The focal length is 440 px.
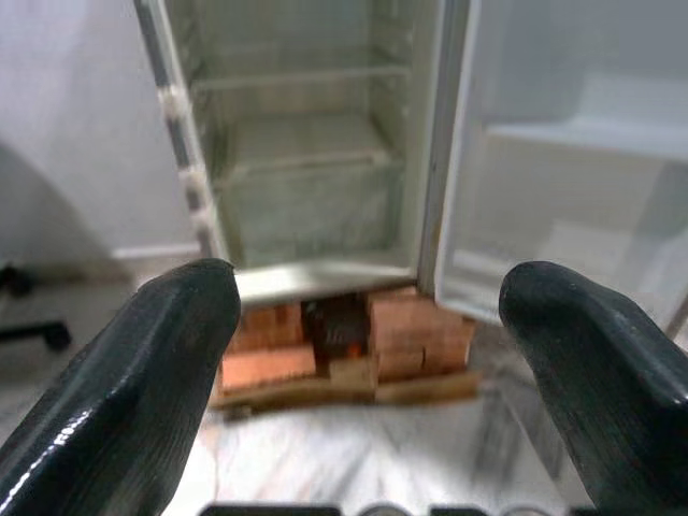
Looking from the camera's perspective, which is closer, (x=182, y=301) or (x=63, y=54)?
(x=182, y=301)

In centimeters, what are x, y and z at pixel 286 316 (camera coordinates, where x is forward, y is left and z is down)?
(95.4, 13.3, 12.8)

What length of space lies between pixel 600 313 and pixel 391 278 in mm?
862

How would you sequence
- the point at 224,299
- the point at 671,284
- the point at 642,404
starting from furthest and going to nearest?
the point at 671,284 > the point at 224,299 > the point at 642,404

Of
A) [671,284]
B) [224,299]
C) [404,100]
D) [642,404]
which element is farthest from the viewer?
[404,100]

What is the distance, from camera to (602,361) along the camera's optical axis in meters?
0.070

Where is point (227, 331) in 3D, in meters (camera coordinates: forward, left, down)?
(0.095, 0.026, 0.016)

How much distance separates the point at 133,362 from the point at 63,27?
3.738 ft

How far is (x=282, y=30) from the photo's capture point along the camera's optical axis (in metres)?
0.900

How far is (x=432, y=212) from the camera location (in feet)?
2.647

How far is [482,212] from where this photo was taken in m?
0.681

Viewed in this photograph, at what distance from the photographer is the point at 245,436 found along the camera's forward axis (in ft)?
2.931

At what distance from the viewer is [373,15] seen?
907 millimetres

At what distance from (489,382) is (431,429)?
0.183 m

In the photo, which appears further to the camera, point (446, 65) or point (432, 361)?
point (432, 361)

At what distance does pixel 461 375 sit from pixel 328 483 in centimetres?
35.1

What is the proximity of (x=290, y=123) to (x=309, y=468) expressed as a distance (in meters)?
0.710

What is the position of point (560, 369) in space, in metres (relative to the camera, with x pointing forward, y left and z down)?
(0.081, -0.039, 0.021)

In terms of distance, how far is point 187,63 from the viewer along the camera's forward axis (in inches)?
27.99

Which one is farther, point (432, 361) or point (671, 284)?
point (432, 361)

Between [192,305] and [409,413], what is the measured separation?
3.044 feet

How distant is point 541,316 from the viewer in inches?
3.39

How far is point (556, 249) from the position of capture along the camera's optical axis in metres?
0.683
